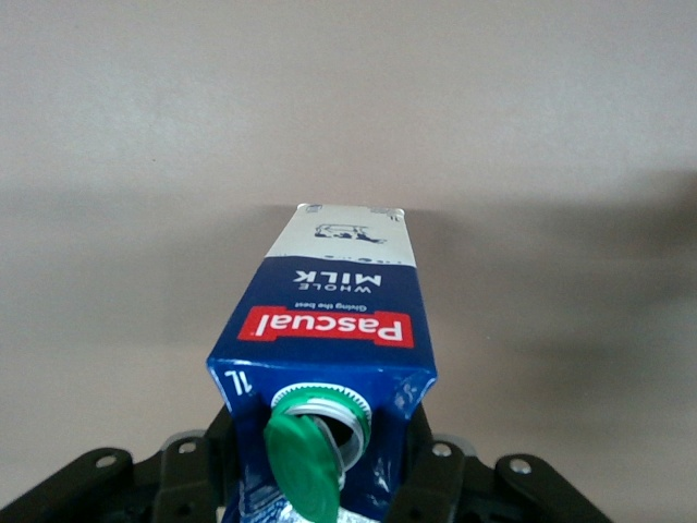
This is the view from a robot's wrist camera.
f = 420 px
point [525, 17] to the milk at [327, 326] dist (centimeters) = 33.0
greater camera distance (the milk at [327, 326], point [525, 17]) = point [525, 17]
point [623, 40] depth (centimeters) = 34.1
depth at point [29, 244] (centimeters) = 38.1
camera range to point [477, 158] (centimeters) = 36.3
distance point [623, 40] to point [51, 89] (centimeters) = 47.4
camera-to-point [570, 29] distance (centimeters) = 33.9
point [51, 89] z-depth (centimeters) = 35.1
